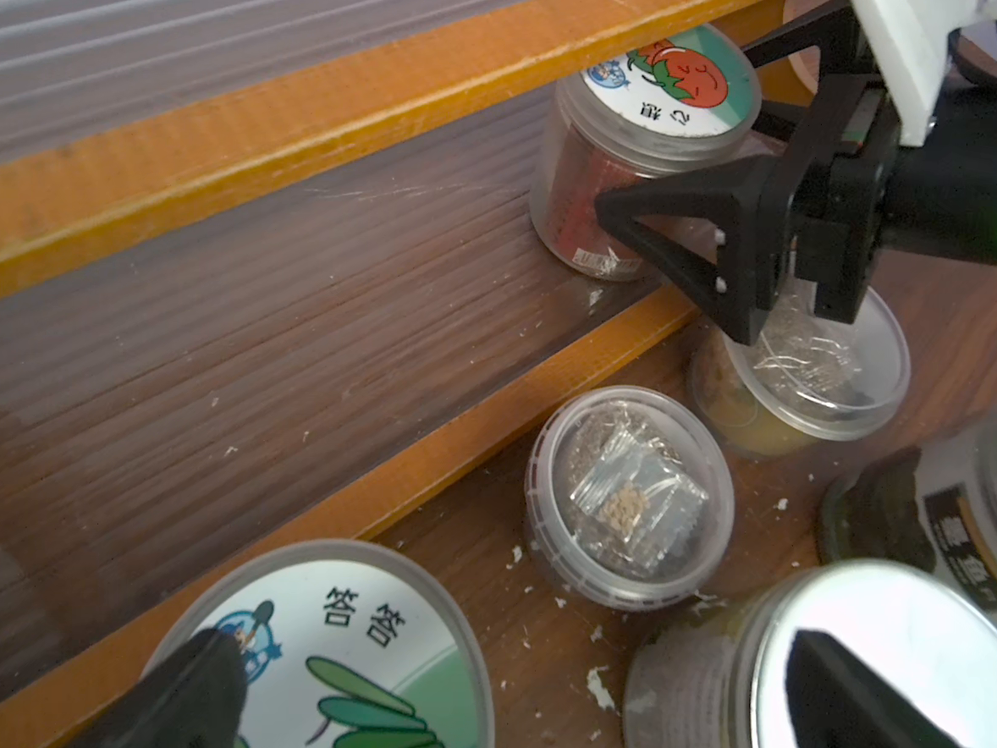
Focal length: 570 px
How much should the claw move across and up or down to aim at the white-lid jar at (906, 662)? Right 4.1 inches, down 2.2 inches
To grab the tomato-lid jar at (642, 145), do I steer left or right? Right
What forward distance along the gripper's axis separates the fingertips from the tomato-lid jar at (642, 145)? 6.4 inches
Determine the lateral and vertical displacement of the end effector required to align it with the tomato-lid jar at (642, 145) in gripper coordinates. Right 2.1 inches, up 1.5 inches
